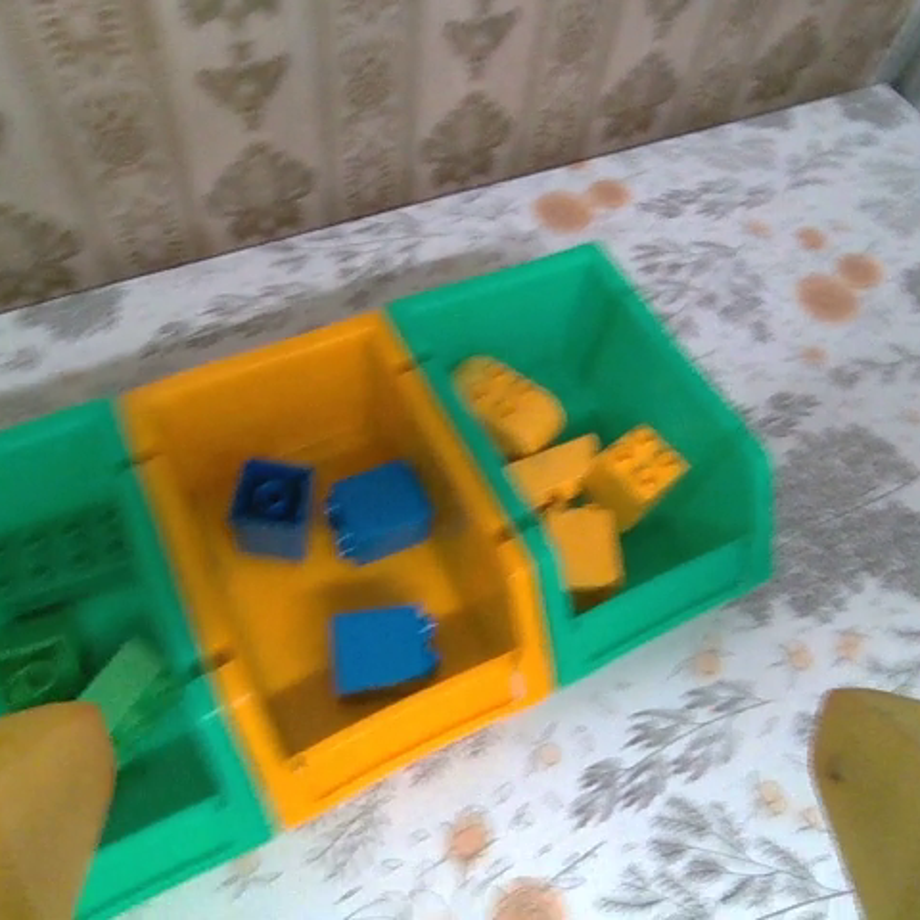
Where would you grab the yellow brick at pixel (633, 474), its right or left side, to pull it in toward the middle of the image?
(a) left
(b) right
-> a
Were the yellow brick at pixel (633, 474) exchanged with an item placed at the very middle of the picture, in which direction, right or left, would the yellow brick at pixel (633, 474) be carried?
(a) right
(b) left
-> b
